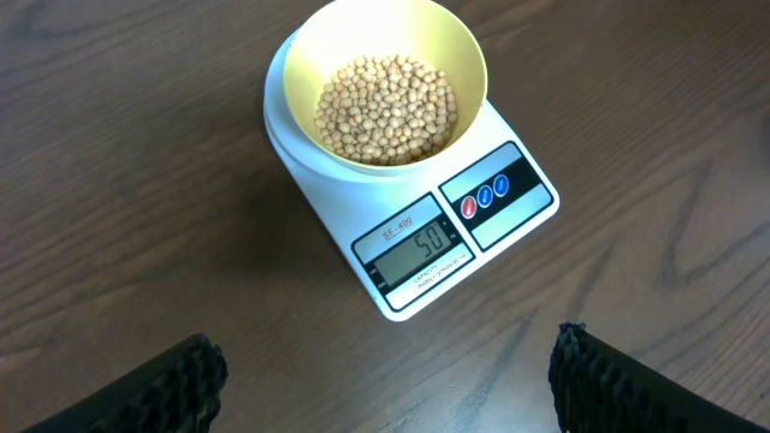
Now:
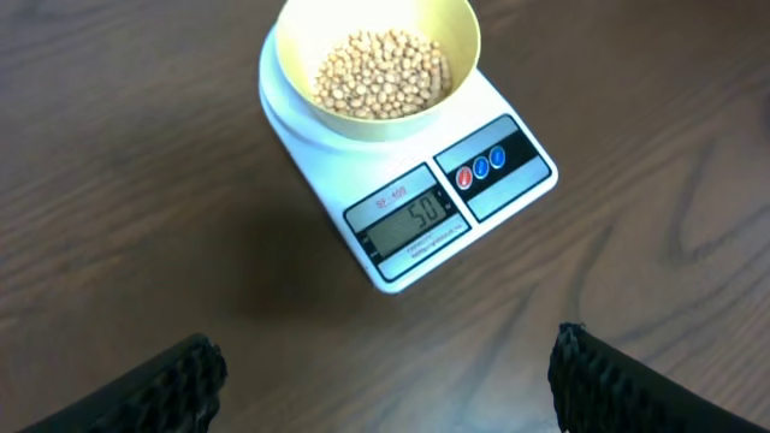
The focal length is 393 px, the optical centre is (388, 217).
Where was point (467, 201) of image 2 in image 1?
[471, 230]
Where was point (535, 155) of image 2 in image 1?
[538, 183]
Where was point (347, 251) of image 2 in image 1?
[356, 282]
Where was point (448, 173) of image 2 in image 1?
[453, 203]
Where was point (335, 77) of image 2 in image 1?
[341, 109]
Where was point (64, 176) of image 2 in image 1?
[73, 204]
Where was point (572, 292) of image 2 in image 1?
[570, 316]
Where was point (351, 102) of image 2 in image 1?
[358, 137]
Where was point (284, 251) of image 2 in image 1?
[294, 279]
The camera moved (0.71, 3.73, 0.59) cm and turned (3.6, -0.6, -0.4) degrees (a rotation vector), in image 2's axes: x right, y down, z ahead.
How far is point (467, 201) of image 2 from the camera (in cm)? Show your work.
Match in image 1: (471, 230)
Lens distortion: small
Without the rotation = (471, 230) rotated by (-3.6, 0.6, 0.4) degrees = (475, 255)
Disparity in y = 255 − 201 = 54 px
Pixels from centre = 255 − 217 = 38 px
Depth = (focal length × move down − pixels from centre × move ahead) / disparity = (393 × 3.73 − 38 × 0.59) / 54 = (1465.89 − 22.42) / 54 = 1443.47 / 54 = 26.7 cm
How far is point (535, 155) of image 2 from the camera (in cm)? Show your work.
Match in image 1: (538, 183)
Lens distortion: small
Without the rotation = (538, 183) rotated by (-3.6, 0.6, 0.4) degrees = (542, 209)
Disparity in y = 209 − 155 = 54 px
Pixels from centre = 209 − 217 = -8 px
Depth = (focal length × move down − pixels from centre × move ahead) / disparity = (393 × 3.73 − (-8) × 0.59) / 54 = (1465.89 − (-4.72)) / 54 = 1470.61 / 54 = 27.2 cm
